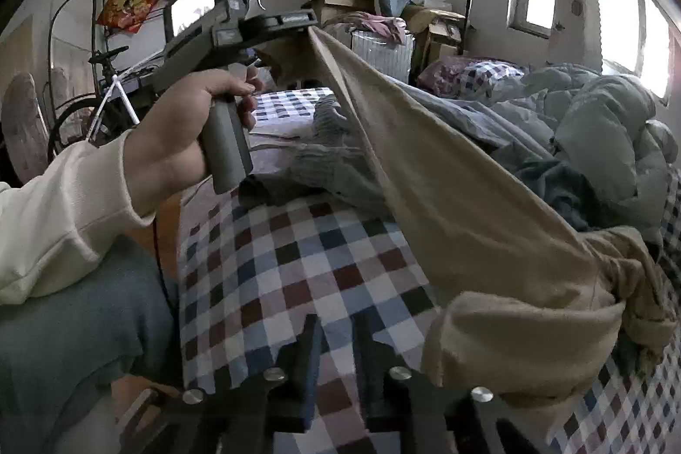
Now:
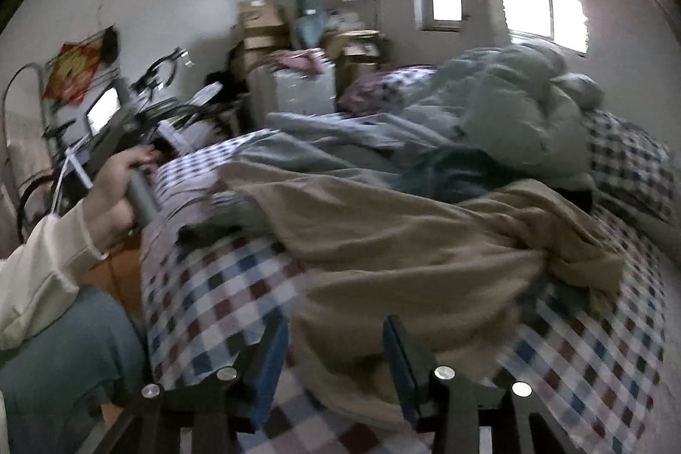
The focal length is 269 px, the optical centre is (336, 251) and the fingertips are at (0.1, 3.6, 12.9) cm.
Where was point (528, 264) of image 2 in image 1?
[621, 316]
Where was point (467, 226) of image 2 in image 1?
[589, 263]
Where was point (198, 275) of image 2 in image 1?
[263, 240]
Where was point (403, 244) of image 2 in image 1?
[535, 265]
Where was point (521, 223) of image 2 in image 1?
[622, 271]
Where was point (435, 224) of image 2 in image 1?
[567, 253]
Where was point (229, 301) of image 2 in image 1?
[306, 286]
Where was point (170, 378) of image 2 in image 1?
[208, 364]
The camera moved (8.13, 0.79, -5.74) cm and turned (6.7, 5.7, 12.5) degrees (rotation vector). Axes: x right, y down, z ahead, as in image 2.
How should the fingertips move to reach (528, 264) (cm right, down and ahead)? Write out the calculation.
Same point in image 1: (621, 316)
Lens distortion: too large to triangulate
Depth ~ 23.4 cm
Right of the camera ~ 20.5 cm
Down from the camera ~ 1.3 cm
Offset = (right, down, depth) - fingertips = (20.5, 1.3, 23.4) - (0.1, 3.6, 12.9) = (20.4, -2.3, 10.5) cm
Between the fingers? no
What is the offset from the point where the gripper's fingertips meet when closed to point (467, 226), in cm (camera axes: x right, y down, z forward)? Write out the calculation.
Same point in image 1: (589, 263)
Lens distortion: too large to triangulate
Depth ~ 25.5 cm
Right of the camera ~ 13.6 cm
Down from the camera ~ -2.7 cm
Offset = (right, down, depth) - fingertips = (13.6, -2.7, 25.5) - (0.1, 3.6, 12.9) = (13.5, -6.3, 12.6) cm
Between the fingers? no
